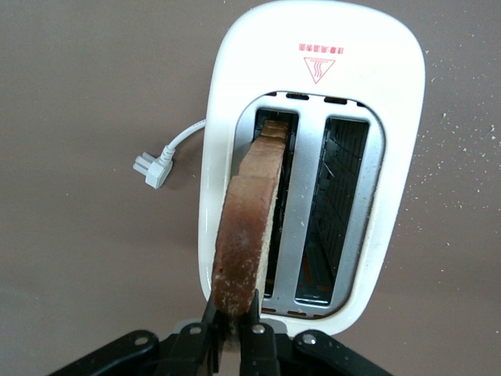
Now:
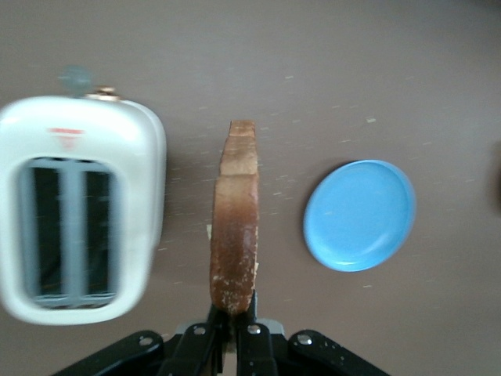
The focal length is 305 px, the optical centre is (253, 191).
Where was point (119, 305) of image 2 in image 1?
[341, 319]
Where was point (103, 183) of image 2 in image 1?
[346, 138]
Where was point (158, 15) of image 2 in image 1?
out of view
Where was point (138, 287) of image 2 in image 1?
[368, 297]
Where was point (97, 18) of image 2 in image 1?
out of view
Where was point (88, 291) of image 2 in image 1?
[299, 292]
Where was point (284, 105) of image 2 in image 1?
out of view
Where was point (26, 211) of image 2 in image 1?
hidden
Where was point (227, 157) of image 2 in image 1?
moved
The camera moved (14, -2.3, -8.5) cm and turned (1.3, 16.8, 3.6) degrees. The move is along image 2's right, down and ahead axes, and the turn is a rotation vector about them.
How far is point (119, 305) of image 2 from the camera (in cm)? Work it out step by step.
Same point in image 1: (341, 319)
Lens distortion: small
With the camera's turn undone = (341, 319) rotated by (-1.3, -16.8, -3.6) degrees = (257, 319)
Disparity in x = 257 - 119 = 138 px
Pixels from centre = 257 - 253 = 4 px
Depth = (focal length * move right - pixels from centre * move ahead) / disparity = (305 * 14 - 4 * (-8.5)) / 138 = (4270 - (-34)) / 138 = 4304 / 138 = 31.2 cm
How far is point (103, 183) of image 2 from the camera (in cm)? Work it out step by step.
Same point in image 1: (346, 138)
Lens distortion: small
With the camera's turn undone = (346, 138) rotated by (-1.3, -16.8, -3.6) degrees = (251, 144)
Disparity in x = 251 - 103 = 148 px
Pixels from centre = 251 - 253 = -2 px
Depth = (focal length * move right - pixels from centre * move ahead) / disparity = (305 * 14 - (-2) * (-8.5)) / 148 = (4270 - 17) / 148 = 4253 / 148 = 28.7 cm
